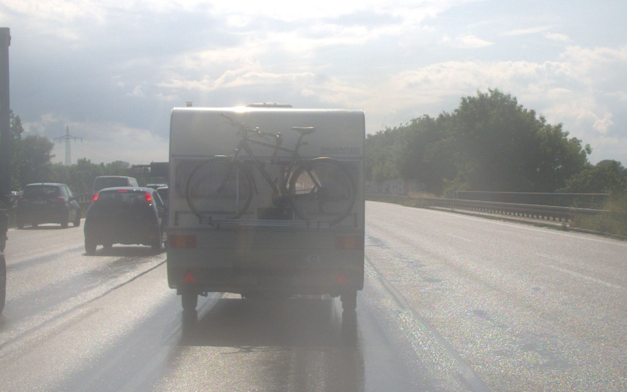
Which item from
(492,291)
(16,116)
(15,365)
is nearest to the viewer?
(15,365)

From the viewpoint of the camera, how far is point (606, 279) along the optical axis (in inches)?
884

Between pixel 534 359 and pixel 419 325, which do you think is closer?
pixel 534 359

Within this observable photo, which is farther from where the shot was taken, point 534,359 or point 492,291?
point 492,291

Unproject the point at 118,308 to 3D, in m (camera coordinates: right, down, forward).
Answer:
(-2.38, 1.37, 16.59)

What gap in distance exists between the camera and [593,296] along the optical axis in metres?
19.0

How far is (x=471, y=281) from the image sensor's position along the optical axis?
852 inches

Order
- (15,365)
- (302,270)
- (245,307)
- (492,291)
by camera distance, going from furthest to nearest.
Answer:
(492,291) > (245,307) > (302,270) > (15,365)

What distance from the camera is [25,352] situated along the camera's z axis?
484 inches

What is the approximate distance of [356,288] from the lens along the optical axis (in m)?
14.5

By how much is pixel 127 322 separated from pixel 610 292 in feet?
25.9

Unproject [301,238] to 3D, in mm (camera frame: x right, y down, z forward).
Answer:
(-123, 449, 14400)

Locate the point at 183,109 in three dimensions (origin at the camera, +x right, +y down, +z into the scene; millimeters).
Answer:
(-1413, -941, 14804)

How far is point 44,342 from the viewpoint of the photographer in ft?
42.4

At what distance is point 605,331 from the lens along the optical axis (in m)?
14.2

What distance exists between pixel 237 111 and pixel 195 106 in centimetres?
134

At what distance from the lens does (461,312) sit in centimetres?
1651

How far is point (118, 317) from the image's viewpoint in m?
15.5

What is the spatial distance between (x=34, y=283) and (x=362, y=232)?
25.5ft

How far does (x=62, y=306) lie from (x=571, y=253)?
16.5 meters

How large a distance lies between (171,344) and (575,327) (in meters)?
4.37

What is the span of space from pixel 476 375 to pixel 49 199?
123 feet
